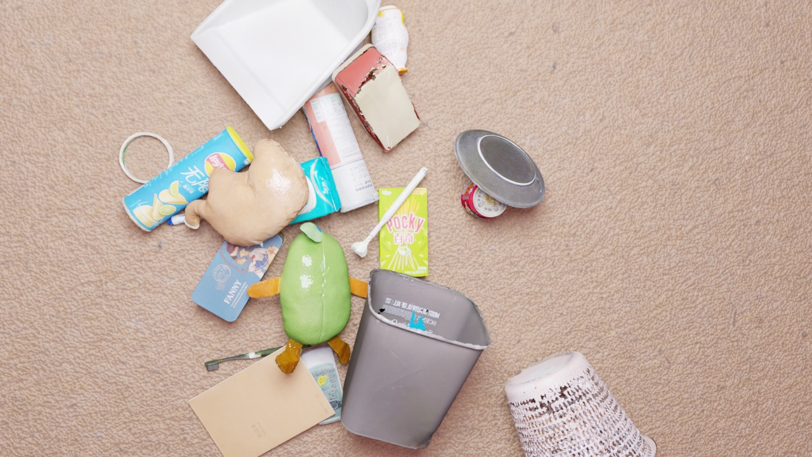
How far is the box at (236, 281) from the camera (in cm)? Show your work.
Edges: (277, 234), (225, 320)
Physical size across the line of sight ≈ 17.1 cm
Size in the image = sqrt((277 - 225)^2 + (320 - 234)^2) = 100 px
Focal length ≈ 580 px
Distance from the camera = focal length * physical size / size in the image = 580 * 17.1 / 100 = 99.2 cm
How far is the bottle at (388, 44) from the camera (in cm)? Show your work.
Edges: (398, 8), (398, 72)
Physical size across the line of sight ≈ 10.9 cm
Size in the image = 72 - 8 = 64 px
Distance from the camera = focal length * physical size / size in the image = 580 * 10.9 / 64 = 98.8 cm
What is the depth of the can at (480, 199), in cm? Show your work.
Edges: (464, 189), (501, 214)
Physical size across the line of sight ≈ 7.7 cm
Size in the image = sqrt((501 - 464)^2 + (214 - 189)^2) = 45 px
Distance from the camera = focal length * physical size / size in the image = 580 * 7.7 / 45 = 99.2 cm
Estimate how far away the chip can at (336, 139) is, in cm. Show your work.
Edges: (319, 91), (361, 207)
Physical size across the line of sight ≈ 20.8 cm
Size in the image = sqrt((361 - 319)^2 + (207 - 91)^2) = 123 px
Distance from the camera = focal length * physical size / size in the image = 580 * 20.8 / 123 = 98.1 cm
